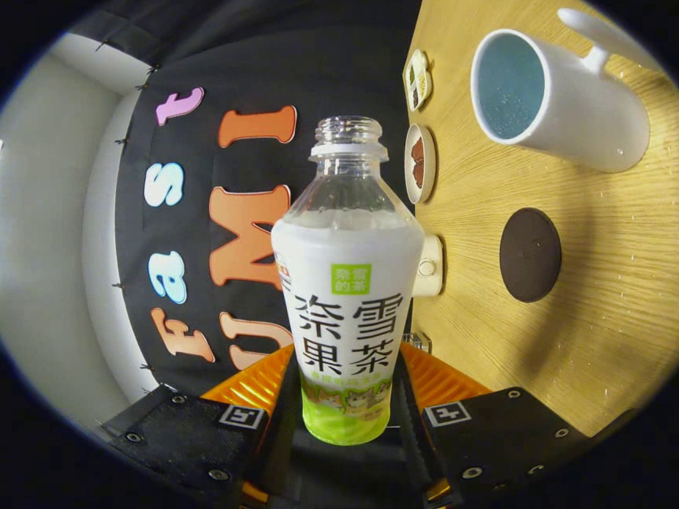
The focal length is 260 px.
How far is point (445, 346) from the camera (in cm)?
38.1
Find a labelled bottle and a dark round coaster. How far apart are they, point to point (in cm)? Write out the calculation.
Labelled bottle: pixel (348, 233), depth ≈ 7.7 cm
Dark round coaster: pixel (531, 241), depth ≈ 19.1 cm
Gap in the image plane ≈ 16.7 cm
Depth gap = 19.1 − 7.7 = 11.4 cm
Straight-line distance = √(gap in the image plane² + depth gap²) = √(16.7² + 11.4²) = 20.2 cm
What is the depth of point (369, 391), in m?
0.099
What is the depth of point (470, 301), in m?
0.313
